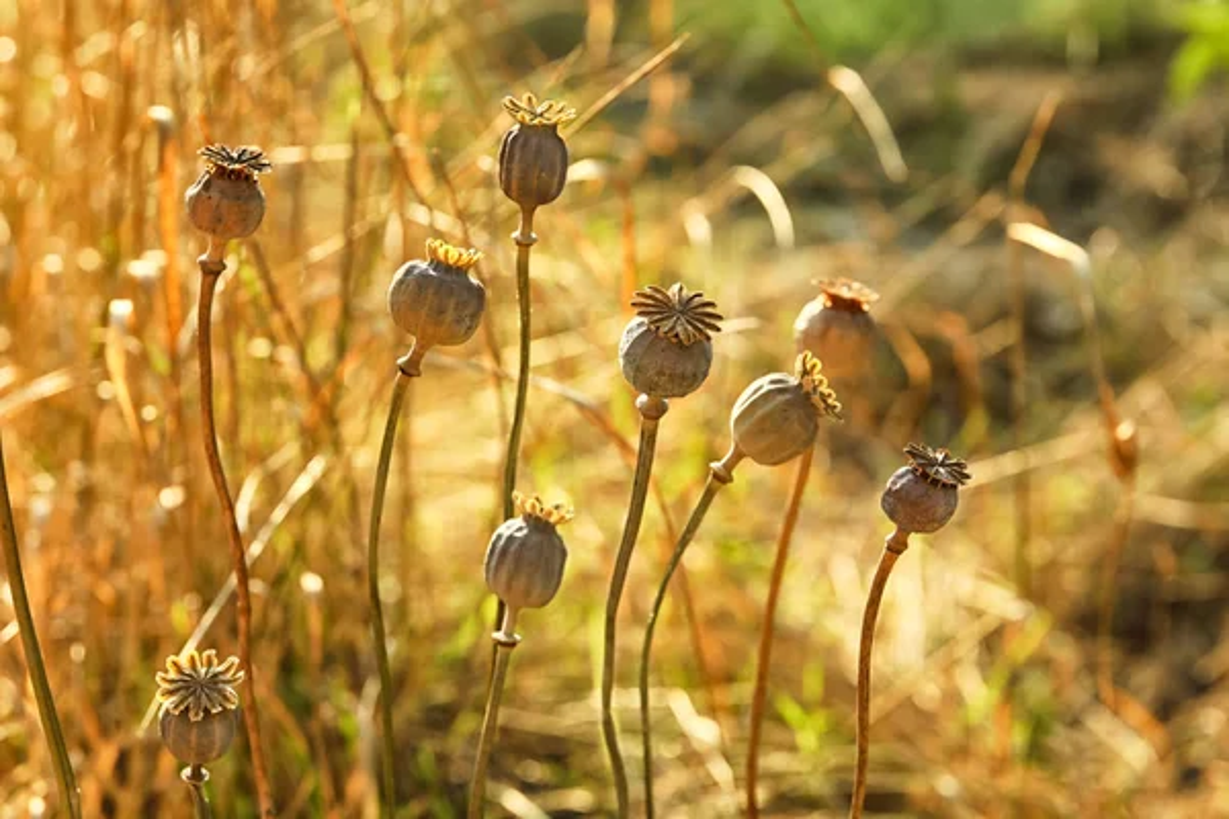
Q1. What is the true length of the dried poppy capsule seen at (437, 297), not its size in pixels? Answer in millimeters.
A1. 43 mm

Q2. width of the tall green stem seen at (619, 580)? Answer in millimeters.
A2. 4 mm

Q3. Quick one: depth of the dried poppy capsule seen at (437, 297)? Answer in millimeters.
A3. 762 mm

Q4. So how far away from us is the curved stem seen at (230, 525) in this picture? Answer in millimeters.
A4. 807 mm

